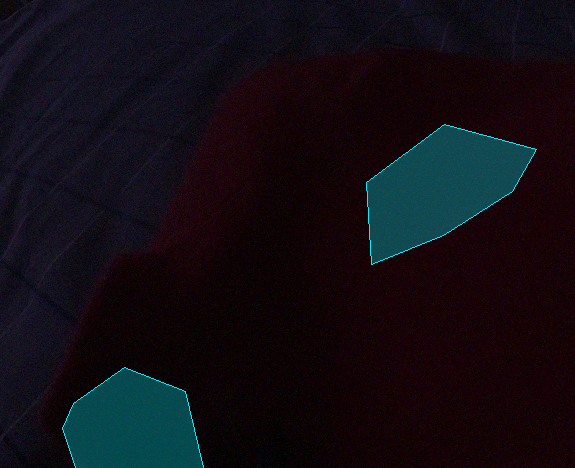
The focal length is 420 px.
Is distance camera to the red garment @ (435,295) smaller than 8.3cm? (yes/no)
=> no
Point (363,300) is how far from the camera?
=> 12.2cm
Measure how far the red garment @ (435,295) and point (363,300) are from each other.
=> 2.2cm
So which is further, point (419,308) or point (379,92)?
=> point (379,92)
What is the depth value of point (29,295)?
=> 16.3cm
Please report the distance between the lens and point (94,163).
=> 21.8cm
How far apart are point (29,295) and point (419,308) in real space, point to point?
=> 16.0cm
